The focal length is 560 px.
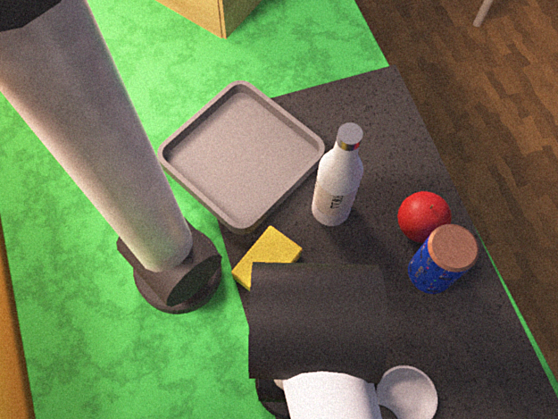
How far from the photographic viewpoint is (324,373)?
321mm

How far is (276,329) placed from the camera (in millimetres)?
313

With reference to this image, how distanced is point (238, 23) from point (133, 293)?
1.735 ft

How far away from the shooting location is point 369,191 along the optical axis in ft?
2.956

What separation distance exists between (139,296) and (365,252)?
0.350 m

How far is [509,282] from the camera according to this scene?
5.557 feet

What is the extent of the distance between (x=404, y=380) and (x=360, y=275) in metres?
0.512

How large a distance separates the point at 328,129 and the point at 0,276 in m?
0.587

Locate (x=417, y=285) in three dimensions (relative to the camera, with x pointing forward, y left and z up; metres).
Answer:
(0.828, -0.203, -0.112)

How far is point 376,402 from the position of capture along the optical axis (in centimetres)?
33.8

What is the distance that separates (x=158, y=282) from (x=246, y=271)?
0.489 ft

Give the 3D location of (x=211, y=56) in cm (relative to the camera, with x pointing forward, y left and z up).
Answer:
(100.3, 12.3, 27.6)

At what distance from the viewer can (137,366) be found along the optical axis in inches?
31.09

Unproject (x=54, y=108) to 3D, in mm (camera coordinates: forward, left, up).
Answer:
(348, 143, 64)

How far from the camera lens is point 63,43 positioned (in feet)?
1.020

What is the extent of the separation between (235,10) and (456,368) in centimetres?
69.0

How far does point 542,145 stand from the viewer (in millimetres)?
1878

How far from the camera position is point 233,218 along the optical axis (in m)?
0.876
